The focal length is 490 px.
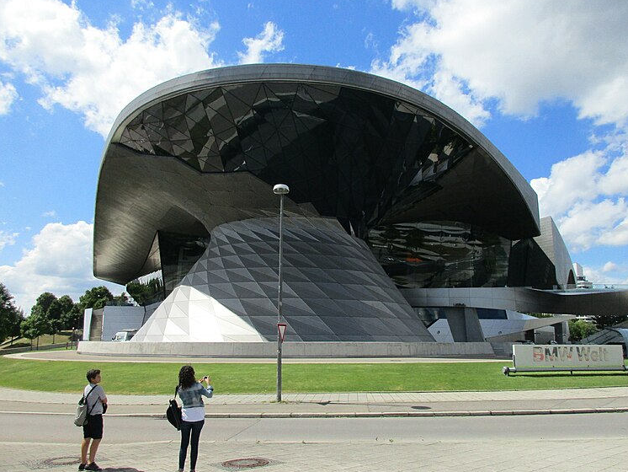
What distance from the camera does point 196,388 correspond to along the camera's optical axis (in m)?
6.38

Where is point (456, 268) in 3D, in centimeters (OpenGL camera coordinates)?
(1534, -348, -5277)

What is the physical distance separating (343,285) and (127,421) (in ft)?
71.1

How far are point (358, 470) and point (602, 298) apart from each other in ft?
174

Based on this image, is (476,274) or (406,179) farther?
(476,274)

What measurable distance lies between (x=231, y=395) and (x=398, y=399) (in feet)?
16.5

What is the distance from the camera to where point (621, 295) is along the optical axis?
4911cm

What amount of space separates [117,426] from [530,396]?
1065cm

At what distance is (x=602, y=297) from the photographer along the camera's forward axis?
165 ft

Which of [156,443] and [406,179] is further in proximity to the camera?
[406,179]

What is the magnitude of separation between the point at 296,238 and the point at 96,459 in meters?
27.9

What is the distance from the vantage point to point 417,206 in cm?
4422

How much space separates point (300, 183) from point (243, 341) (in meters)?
11.8

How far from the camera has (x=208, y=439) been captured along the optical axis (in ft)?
29.7

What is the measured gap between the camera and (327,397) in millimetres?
14005

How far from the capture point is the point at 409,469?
614cm

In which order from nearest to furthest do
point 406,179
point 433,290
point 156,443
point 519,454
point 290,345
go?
point 519,454 → point 156,443 → point 290,345 → point 406,179 → point 433,290

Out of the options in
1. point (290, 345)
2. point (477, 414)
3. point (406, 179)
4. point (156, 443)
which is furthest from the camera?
point (406, 179)

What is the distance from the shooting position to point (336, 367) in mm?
19857

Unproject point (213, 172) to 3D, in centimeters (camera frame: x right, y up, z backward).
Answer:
(-683, 432, -3373)

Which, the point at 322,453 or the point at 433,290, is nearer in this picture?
the point at 322,453

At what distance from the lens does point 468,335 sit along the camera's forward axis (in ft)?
152

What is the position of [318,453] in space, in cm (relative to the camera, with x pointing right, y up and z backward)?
(7, -324, -734)
